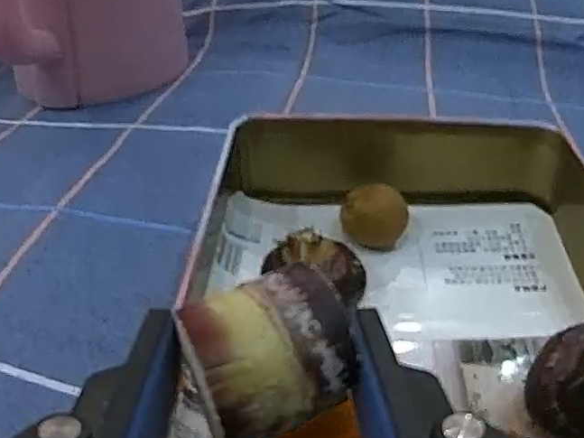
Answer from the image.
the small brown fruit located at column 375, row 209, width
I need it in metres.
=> 0.028 m.
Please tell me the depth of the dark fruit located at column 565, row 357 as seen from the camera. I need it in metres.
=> 0.144 m.
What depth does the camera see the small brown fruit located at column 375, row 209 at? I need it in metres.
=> 0.219 m.
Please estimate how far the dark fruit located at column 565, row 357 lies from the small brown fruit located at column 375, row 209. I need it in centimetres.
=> 9.8 cm.
